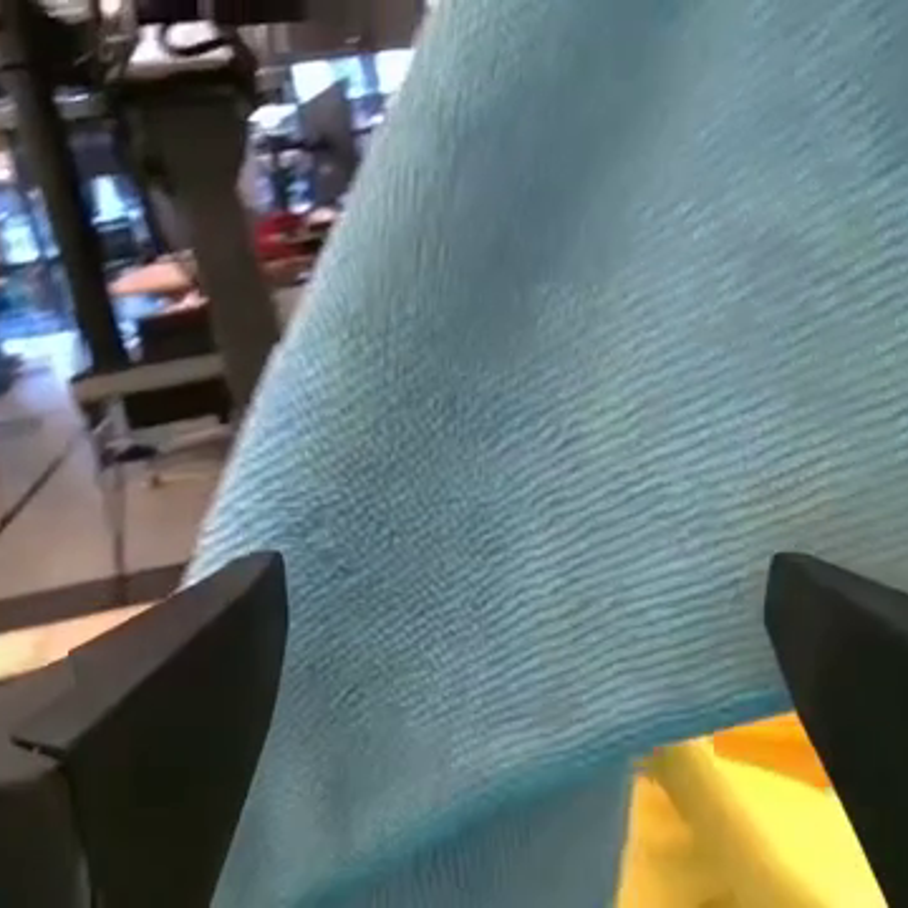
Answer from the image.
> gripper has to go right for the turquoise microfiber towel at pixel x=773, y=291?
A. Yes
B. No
A. Yes
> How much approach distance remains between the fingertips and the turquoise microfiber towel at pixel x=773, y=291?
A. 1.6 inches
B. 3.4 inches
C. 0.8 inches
C. 0.8 inches
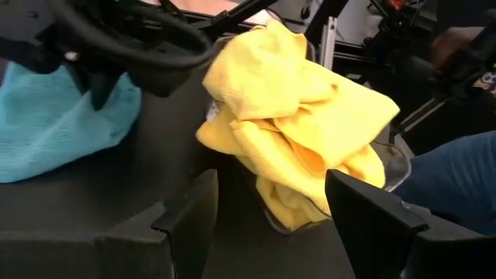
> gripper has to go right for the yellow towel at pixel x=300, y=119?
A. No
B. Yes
B. Yes
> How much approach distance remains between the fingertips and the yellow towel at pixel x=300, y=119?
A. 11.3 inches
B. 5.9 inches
B. 5.9 inches
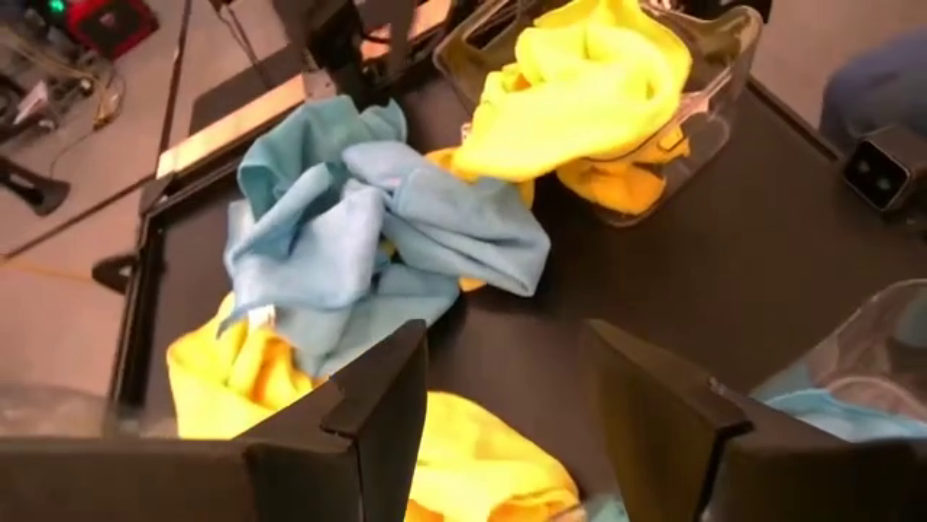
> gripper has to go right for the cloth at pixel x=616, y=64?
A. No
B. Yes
B. Yes
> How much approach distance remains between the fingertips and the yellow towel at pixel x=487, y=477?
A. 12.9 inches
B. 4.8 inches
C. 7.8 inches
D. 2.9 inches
B. 4.8 inches
